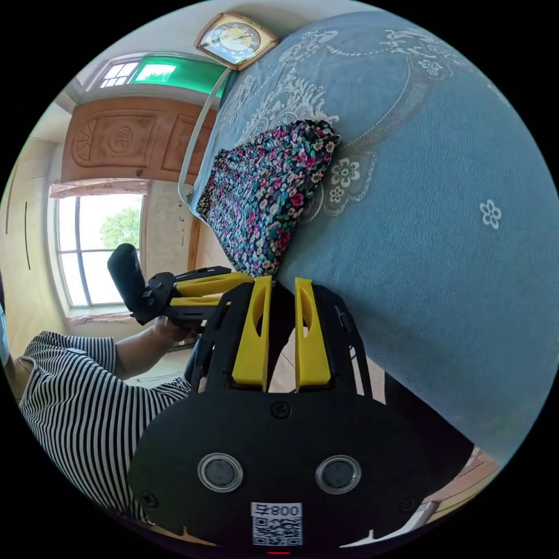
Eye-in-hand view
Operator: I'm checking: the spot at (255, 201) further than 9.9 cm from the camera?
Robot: yes
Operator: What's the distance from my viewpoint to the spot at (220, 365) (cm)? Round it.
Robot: about 6 cm
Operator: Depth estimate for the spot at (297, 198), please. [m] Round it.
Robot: about 0.18 m
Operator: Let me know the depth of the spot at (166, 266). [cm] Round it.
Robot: about 262 cm
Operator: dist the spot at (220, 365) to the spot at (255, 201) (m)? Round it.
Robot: about 0.22 m
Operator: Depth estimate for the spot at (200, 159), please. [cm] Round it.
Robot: about 131 cm
